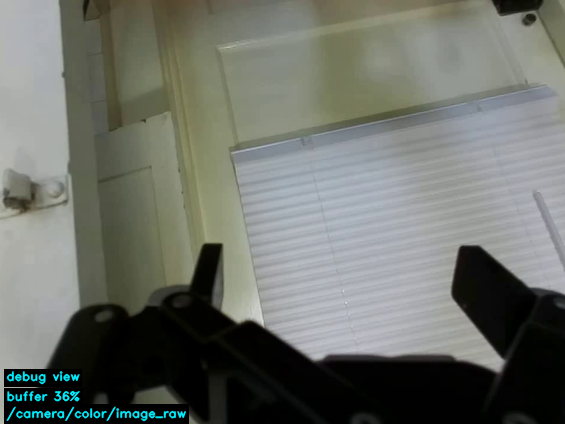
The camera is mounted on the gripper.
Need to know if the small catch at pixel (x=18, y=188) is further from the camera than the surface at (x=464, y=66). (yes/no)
No.
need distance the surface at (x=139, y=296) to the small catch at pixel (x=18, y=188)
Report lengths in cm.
41.6 cm.
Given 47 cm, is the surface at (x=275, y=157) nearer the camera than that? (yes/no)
No.
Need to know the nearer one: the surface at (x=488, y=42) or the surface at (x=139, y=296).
The surface at (x=139, y=296).
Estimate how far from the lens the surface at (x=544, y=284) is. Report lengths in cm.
77.6 cm.
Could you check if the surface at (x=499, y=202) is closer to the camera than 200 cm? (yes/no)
Yes.
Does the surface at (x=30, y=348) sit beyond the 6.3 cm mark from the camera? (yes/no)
Yes.
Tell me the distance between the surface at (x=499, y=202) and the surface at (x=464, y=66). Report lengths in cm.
30.2 cm.
